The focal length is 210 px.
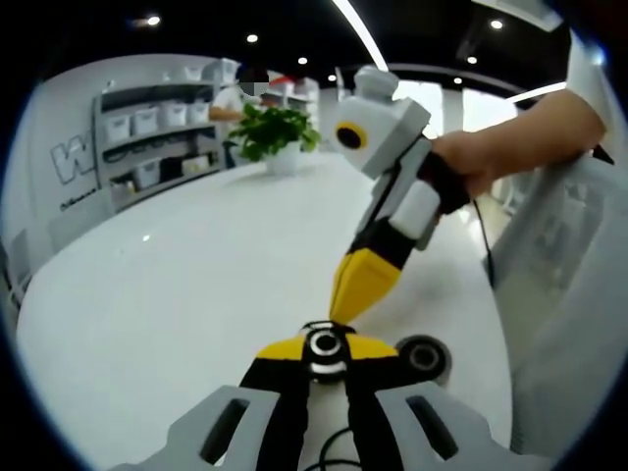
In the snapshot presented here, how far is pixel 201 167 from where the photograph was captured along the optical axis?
206.8 cm

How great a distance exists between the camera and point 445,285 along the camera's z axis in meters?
0.186

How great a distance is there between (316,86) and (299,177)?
457.1cm

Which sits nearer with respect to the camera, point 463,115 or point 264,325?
point 264,325

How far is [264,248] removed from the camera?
271 mm

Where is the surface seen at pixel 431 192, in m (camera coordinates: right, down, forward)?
(0.064, -0.028, 0.106)

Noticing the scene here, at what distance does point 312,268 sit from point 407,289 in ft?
0.340

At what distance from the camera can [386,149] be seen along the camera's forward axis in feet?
0.467

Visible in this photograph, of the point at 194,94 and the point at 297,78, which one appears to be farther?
the point at 297,78

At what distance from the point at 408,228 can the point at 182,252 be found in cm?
31.1

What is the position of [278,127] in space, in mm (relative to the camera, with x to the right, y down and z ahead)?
(-150, -403, 652)

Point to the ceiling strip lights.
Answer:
[359,33]

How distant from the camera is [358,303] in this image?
116 mm

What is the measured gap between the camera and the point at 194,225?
0.370 meters

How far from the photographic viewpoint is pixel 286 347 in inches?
3.62

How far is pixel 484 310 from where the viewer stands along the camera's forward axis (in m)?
0.145

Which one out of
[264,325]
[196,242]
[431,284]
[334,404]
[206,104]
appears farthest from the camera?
[206,104]

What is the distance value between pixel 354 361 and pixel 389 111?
6.03 inches
